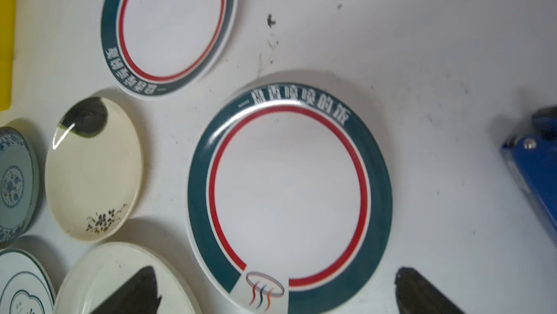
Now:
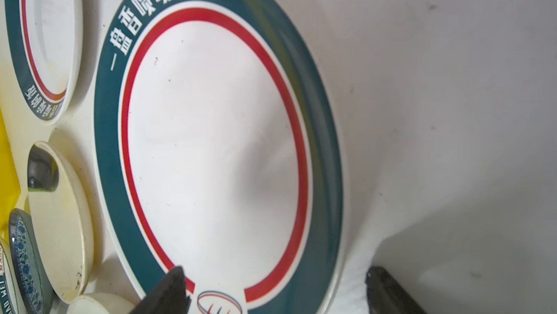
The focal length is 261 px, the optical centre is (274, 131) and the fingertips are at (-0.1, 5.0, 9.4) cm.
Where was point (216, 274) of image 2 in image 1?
[268, 263]
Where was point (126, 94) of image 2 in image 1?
[241, 124]
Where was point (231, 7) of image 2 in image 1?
[352, 137]
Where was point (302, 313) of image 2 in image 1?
[330, 300]
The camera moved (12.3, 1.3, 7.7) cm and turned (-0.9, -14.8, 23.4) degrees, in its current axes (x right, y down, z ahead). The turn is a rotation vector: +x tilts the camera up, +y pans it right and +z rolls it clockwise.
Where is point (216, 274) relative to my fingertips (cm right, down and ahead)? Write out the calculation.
Match in image 1: (268, 263)
Lens distortion: small
With the camera's turn undone = (268, 263) rotated by (0.9, 14.8, -23.4) degrees = (390, 242)
Disparity in x = 390 - 216 = 174 px
Pixels from centre = 390 - 274 = 116 px
Depth = (focal length · move right - pixels from centre · move ahead) / disparity = (261 · 12.3 - 116 · 7.7) / 174 = (3210.3 - 893.2) / 174 = 2317.1 / 174 = 13.3 cm
Right of the camera ≈ -3.0 cm
Down from the camera ≈ 6.8 cm
From the fingertips = (right, down, depth) - fingertips = (-3.0, 6.8, 13.3) - (-0.1, 5.0, 9.4) = (-2.9, 1.8, 3.9) cm
Between the fingers? no
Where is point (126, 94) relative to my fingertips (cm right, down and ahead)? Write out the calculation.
Match in image 1: (241, 124)
Lens distortion: small
With the camera's turn undone = (241, 124) rotated by (0.9, 14.8, -23.4) degrees = (306, 120)
Disparity in x = 306 - 126 = 180 px
Pixels from centre = 306 - 274 = 32 px
Depth = (focal length · move right - pixels from centre · move ahead) / disparity = (261 · 12.3 - 32 · 7.7) / 180 = (3210.3 - 246.4) / 180 = 2963.9 / 180 = 16.5 cm
Right of the camera = (x - centre x) · depth / focal length = (126 - 274) · 16.5 / 261 = -9.4 cm
Down from the camera = (y - centre y) · depth / focal length = (94 - 131) · 16.5 / 261 = -2.3 cm
From the fingertips = (right, down, depth) - fingertips = (-9.4, -2.3, 16.5) - (-0.1, 5.0, 9.4) = (-9.3, -7.3, 7.1) cm
Between the fingers? no
